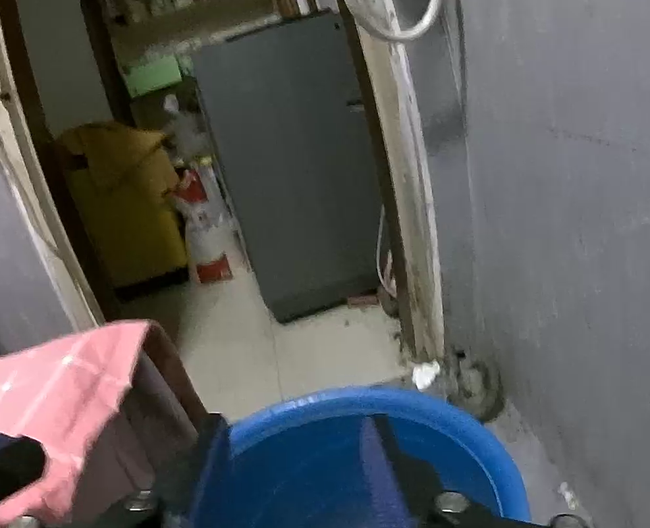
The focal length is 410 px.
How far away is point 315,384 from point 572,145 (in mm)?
794

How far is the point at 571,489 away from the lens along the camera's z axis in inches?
21.39

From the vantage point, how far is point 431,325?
891 mm

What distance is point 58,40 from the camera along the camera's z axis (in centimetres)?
140.0

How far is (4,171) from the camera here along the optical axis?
1.901 feet

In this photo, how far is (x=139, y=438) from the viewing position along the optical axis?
1.248 feet

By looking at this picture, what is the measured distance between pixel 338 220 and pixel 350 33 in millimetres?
547

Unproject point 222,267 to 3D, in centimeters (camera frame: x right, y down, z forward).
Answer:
(-42.3, 1.1, 164.2)

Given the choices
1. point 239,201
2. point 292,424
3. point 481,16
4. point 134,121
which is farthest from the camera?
point 134,121

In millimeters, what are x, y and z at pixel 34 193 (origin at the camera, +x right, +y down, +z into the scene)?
(-543, -156, 620)

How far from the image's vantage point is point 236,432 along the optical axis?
12.54 inches

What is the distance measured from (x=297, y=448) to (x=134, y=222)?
148.8 cm

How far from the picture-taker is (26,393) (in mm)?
267

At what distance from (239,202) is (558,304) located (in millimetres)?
806

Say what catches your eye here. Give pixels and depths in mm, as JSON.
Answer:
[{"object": "pink checked cloth", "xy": [31, 395], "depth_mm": 256}, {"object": "red-and-white sack", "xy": [205, 237], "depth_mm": 1606}, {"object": "yellow bin", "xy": [123, 197], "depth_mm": 1510}, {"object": "small white scrap", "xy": [426, 372], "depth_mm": 895}, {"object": "blue plastic basin", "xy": [465, 428], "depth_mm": 261}, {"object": "grey fridge", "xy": [294, 164], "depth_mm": 1062}]

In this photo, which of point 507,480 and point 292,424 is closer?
point 507,480

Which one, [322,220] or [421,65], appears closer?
[421,65]

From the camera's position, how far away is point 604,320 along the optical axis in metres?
0.451
